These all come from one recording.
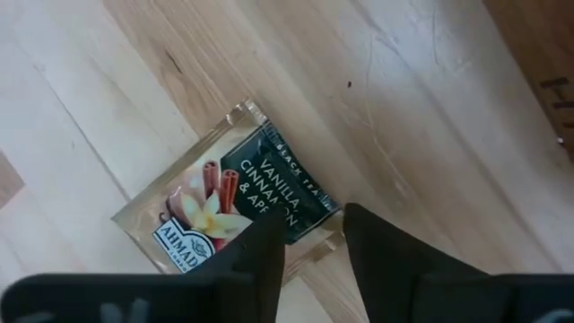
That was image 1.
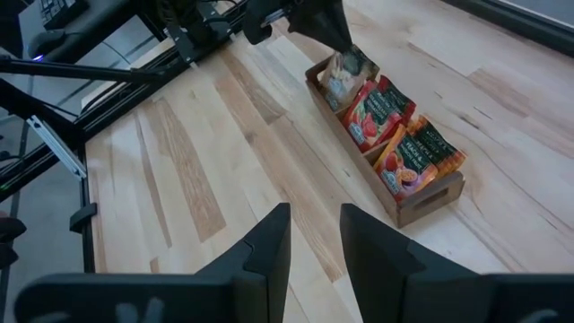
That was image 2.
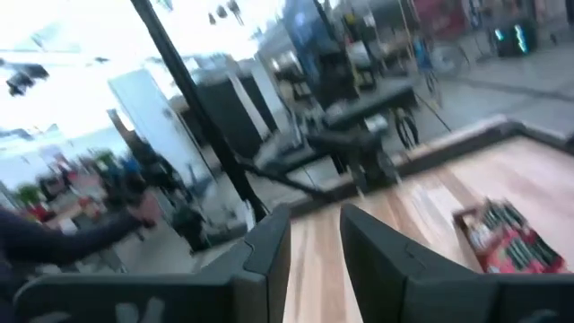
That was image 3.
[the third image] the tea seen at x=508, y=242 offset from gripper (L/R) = 11 in right
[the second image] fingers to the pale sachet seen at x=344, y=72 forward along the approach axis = 13 in
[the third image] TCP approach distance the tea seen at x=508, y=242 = 9 in
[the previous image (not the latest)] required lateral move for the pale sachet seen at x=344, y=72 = right
